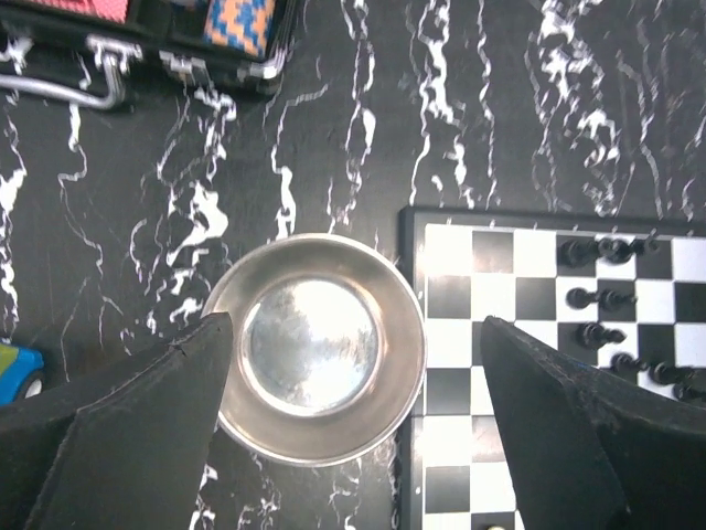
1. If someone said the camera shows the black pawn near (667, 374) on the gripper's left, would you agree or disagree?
Disagree.
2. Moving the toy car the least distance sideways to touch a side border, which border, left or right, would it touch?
Left.
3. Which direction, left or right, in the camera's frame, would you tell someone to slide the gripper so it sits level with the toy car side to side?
Left.
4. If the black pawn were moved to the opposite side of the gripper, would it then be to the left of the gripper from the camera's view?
Yes.
